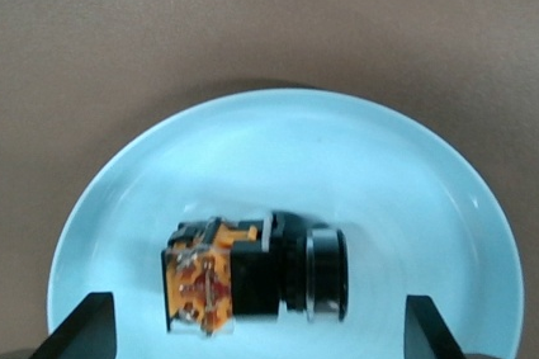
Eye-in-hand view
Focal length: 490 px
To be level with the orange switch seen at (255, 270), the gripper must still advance 12 millimetres.
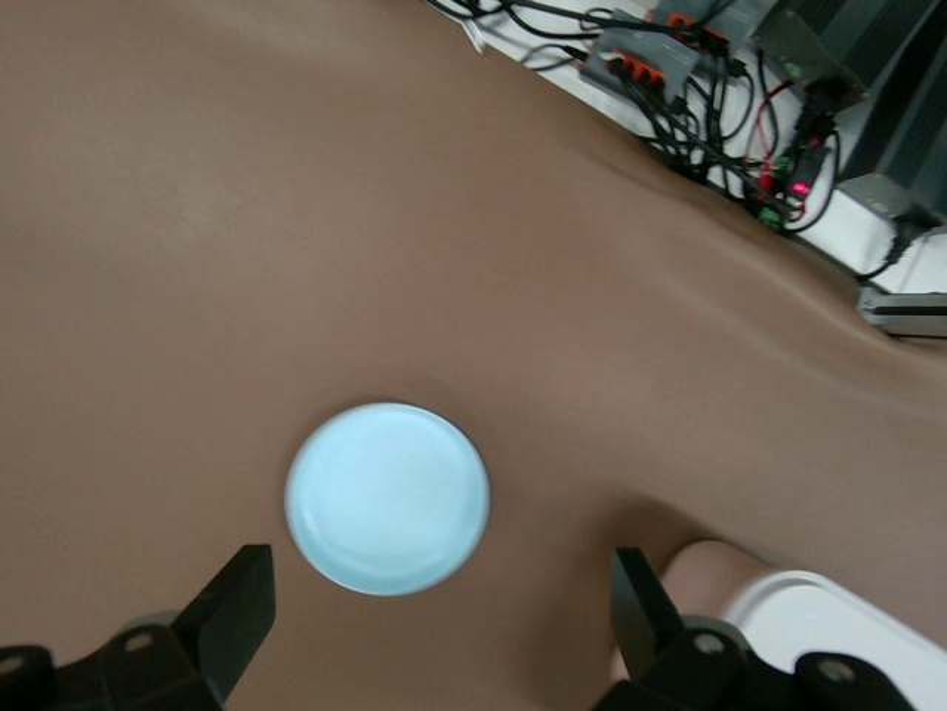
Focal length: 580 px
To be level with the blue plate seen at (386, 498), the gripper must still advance 384 millimetres.
